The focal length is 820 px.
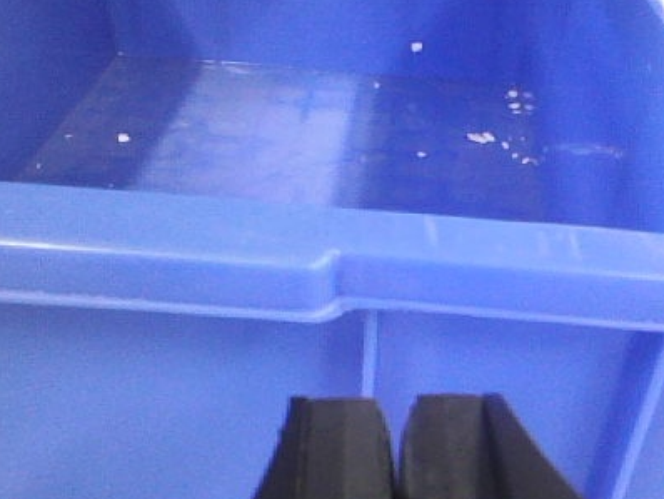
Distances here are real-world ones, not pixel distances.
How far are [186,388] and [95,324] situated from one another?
0.027 metres

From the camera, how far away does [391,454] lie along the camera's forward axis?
0.329 ft

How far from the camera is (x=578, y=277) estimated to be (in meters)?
0.167

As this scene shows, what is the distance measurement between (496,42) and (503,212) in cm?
18.3

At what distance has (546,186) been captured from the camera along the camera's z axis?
0.490 meters

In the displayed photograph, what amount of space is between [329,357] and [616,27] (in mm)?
232

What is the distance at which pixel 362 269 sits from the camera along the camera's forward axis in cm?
17.1

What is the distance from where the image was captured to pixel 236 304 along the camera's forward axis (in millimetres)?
174

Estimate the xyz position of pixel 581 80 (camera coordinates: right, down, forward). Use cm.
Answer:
(12.8, -8.7, 41.6)

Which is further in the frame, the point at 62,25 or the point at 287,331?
the point at 62,25

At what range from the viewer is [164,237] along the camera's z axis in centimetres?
17.4

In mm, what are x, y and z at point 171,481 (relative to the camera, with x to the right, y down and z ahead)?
(-43, 62, 231)

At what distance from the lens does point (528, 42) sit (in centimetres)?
59.0

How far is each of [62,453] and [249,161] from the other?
315mm

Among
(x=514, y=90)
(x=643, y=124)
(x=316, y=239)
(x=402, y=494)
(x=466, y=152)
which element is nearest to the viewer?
(x=402, y=494)

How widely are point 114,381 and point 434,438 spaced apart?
0.121m

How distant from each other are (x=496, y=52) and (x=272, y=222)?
1.545 feet

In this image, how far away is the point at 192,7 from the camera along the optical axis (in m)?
0.617

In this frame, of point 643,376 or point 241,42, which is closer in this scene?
point 643,376

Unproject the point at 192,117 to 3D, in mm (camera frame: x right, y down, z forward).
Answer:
(-93, -89, 566)

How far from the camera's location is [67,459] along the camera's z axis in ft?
0.751

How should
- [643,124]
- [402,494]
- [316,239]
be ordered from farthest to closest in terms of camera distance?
1. [643,124]
2. [316,239]
3. [402,494]

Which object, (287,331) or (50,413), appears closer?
(287,331)
